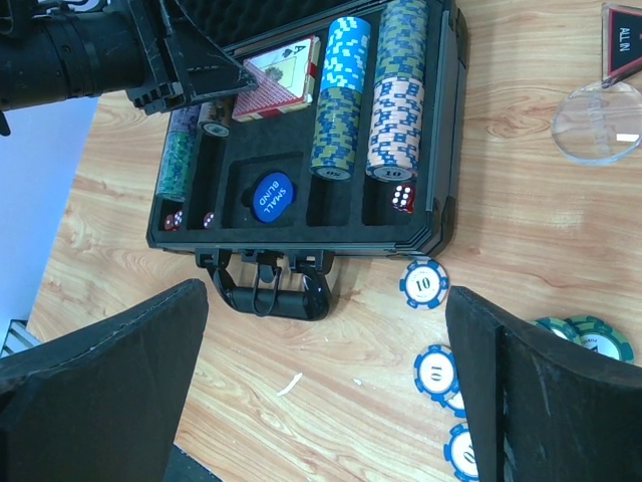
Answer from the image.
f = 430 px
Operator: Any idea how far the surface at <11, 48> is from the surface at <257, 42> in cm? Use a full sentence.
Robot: Taking depth into account, the surface at <11, 48> and the surface at <257, 42> are 21.6 cm apart.
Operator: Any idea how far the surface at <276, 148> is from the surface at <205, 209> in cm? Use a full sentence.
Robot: Taking depth into account, the surface at <276, 148> and the surface at <205, 209> are 11.8 cm apart.
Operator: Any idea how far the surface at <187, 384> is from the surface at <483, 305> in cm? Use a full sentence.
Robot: Taking depth into account, the surface at <187, 384> and the surface at <483, 305> are 9.1 cm apart.
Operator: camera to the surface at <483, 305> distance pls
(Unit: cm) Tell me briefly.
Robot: The camera depth at the surface at <483, 305> is 11.3 cm.
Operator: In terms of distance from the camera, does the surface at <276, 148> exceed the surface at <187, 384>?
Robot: yep
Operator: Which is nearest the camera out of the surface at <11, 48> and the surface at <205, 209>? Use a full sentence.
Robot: Of the surface at <11, 48> and the surface at <205, 209>, the shallower in depth is the surface at <11, 48>.
